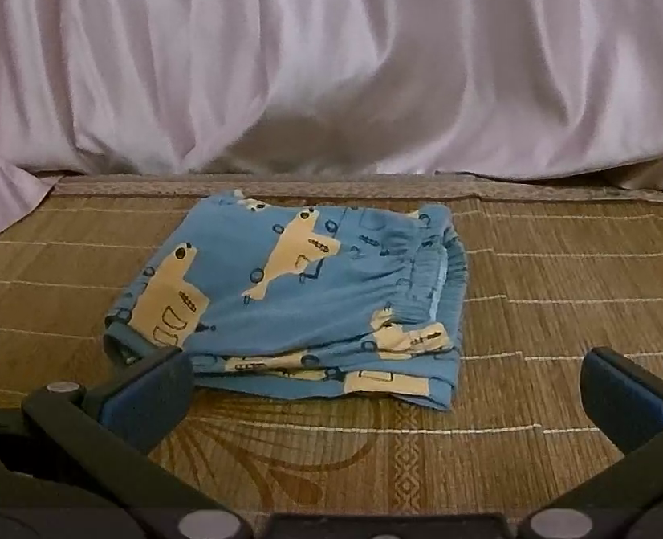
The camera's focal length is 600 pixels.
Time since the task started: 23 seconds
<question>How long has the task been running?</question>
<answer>The task has been running for 23 seconds.</answer>
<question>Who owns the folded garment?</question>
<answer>I can't tell from the photo who owns the garment.</answer>
<question>is the camera less than 0.6 meters away from point [359, 481]</question>
<answer>yes</answer>
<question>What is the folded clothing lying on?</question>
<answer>The folded clothing is lying on a brown woven mat.</answer>
<question>Camera distance of the pants seen at [300, 297]?</question>
<answer>0.350 meters</answer>
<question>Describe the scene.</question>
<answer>A folded blue garment with a yellow animal-like print sits on a brown woven mat. Behind it hangs a pale pinkish, shiny fabric. Two dark gripper fingers reach in from the lower left and right.</answer>
